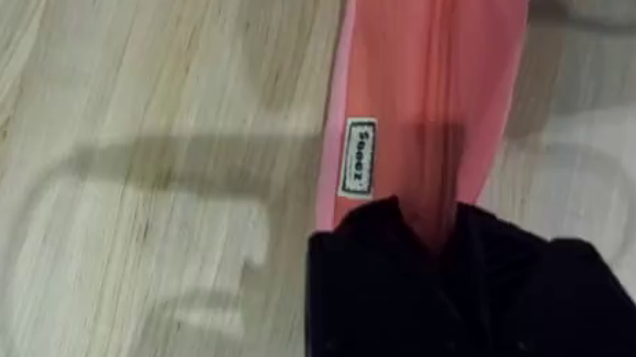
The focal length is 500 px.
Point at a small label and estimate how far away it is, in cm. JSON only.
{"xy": [357, 168], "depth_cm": 19.6}
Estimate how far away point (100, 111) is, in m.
0.258
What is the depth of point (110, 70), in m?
0.260
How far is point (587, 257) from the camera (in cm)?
15.0
